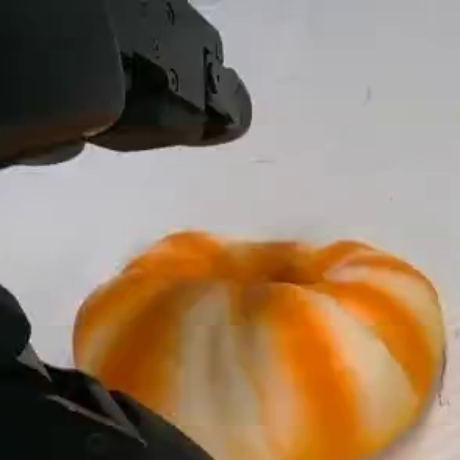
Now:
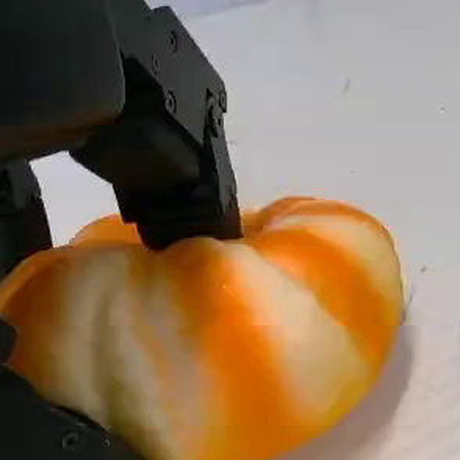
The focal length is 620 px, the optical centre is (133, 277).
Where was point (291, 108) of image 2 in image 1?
[314, 120]
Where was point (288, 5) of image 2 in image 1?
out of view
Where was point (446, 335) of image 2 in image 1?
out of view
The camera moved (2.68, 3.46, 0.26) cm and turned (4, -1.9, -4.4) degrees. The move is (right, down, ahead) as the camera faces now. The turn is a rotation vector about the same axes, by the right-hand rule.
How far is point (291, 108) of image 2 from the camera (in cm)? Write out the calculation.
In image 1: (314, 120)
Lens distortion: small
Corrected for the turn = (314, 120) rotated by (-4, 1.9, 4.4) degrees = (344, 179)
Parallax in y = 179 − 108 = 71 px
Pixels from centre = 179 − 277 = -98 px
Depth = (focal length × move down − pixels from centre × move ahead) / parallax = (620 × 3.46 − (-98) × 0.26) / 71 = (2145.2 − (-25.48)) / 71 = 2170.68 / 71 = 30.6 cm
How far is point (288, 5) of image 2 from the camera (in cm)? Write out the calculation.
In image 1: out of view, so can't triangulate
Depth by eye ≈ 43.9 cm
